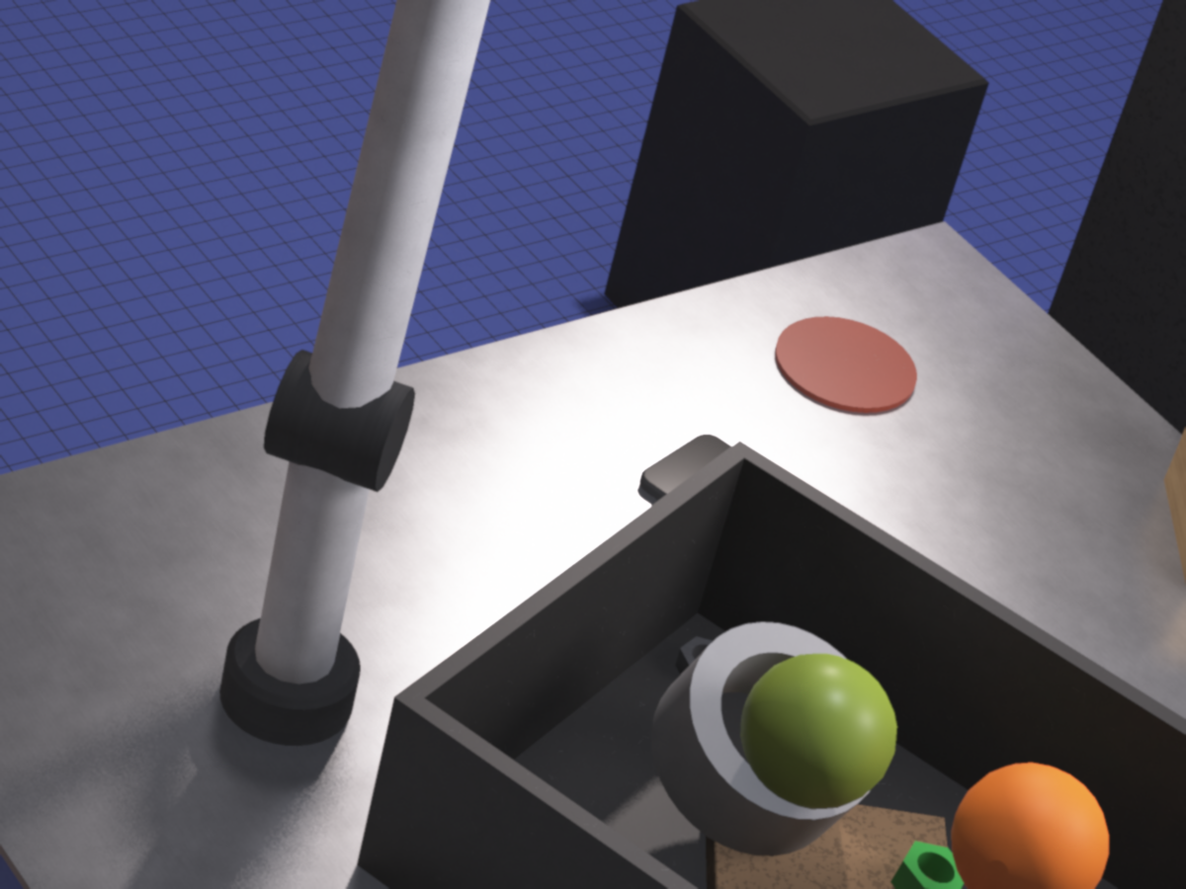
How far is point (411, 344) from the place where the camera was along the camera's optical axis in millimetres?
3232

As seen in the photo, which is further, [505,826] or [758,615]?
[758,615]

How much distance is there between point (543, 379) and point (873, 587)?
317mm

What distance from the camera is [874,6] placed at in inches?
126.07

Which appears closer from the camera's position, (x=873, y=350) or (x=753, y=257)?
(x=873, y=350)

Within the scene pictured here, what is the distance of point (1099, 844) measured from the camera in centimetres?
149.0

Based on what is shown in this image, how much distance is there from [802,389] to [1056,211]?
1.803m

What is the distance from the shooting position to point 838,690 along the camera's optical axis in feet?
4.931

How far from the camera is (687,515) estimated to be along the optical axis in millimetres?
1660

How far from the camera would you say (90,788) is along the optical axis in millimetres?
1567

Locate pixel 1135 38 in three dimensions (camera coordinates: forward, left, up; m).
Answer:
(4.043, -0.710, 0.532)

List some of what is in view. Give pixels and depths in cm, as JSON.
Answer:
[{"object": "coaster", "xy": [845, 364], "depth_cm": 196.9}]

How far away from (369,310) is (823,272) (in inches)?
25.18

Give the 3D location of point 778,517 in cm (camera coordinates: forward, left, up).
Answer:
(169.0, -10.1, -4.0)

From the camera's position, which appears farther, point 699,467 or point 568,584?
point 699,467

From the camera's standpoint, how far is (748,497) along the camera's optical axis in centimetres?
169.7

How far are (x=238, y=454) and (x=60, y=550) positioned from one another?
0.137 meters

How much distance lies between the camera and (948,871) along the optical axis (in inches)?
62.56
